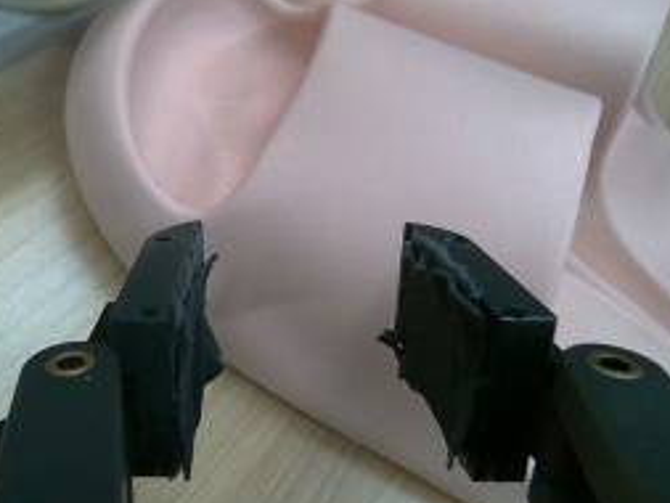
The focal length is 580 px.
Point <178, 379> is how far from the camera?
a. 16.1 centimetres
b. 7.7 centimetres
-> b. 7.7 centimetres
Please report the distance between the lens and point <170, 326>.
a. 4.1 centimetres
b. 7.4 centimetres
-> b. 7.4 centimetres
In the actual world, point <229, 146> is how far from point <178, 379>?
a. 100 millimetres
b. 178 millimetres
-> a. 100 millimetres
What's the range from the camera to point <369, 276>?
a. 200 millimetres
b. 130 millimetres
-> b. 130 millimetres
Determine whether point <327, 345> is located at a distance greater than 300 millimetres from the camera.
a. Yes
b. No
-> b. No
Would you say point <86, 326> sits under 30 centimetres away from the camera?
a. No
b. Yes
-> b. Yes
